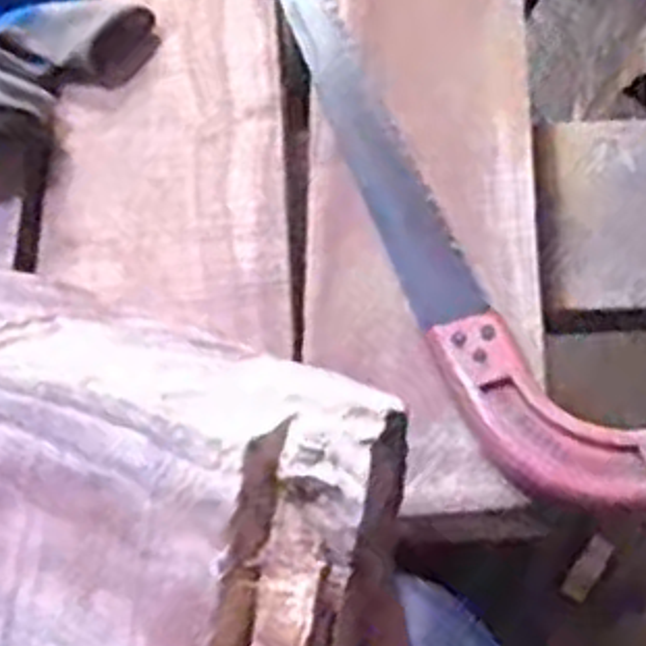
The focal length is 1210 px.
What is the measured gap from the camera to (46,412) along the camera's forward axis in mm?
308

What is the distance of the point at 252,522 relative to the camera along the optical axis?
277 mm

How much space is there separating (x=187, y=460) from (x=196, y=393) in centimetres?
1.8

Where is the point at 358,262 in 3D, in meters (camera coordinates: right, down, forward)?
(0.019, -0.032, 0.636)

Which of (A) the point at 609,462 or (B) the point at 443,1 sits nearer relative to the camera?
(A) the point at 609,462

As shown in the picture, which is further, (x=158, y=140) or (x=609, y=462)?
(x=158, y=140)

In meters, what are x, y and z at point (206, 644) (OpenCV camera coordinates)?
(-0.025, 0.072, 0.275)

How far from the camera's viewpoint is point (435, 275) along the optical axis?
2.041ft

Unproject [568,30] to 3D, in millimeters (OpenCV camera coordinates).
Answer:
(288, -345, 1392)

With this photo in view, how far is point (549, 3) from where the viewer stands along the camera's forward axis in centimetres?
141.9

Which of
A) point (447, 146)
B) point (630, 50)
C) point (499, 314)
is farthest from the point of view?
point (630, 50)

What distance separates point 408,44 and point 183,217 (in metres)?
0.168

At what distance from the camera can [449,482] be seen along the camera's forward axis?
1.857ft

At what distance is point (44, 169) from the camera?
682 mm

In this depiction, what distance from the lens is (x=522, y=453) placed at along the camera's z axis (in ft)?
1.833

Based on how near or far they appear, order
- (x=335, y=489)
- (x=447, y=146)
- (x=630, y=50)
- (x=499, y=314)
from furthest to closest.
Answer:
1. (x=630, y=50)
2. (x=447, y=146)
3. (x=499, y=314)
4. (x=335, y=489)

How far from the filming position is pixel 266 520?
280 millimetres

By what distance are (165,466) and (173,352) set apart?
0.133ft

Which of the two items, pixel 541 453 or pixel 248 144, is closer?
pixel 541 453

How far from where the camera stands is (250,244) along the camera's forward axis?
0.650 m

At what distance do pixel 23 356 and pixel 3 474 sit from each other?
3.1cm

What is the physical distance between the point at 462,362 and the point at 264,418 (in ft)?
1.012

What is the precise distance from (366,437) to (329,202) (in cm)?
39.2
